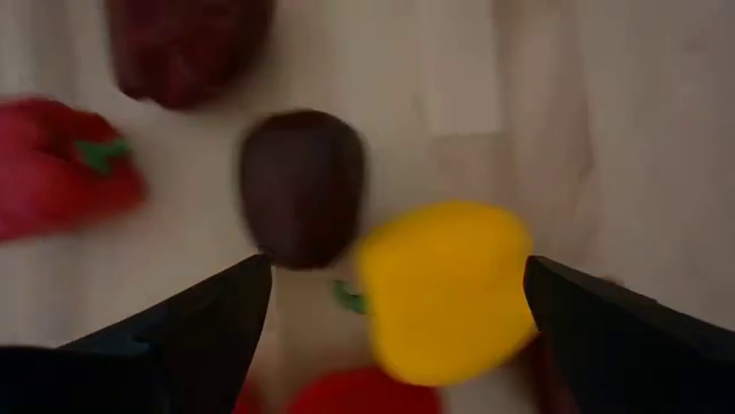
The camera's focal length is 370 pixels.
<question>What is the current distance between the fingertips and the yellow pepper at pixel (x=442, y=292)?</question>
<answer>0.05 m</answer>
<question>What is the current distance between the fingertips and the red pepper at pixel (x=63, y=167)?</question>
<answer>0.17 m</answer>
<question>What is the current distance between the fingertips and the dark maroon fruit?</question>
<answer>0.08 m</answer>
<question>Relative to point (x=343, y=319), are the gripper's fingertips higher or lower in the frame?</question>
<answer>higher</answer>
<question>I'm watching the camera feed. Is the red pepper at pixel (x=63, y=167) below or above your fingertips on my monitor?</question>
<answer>above</answer>
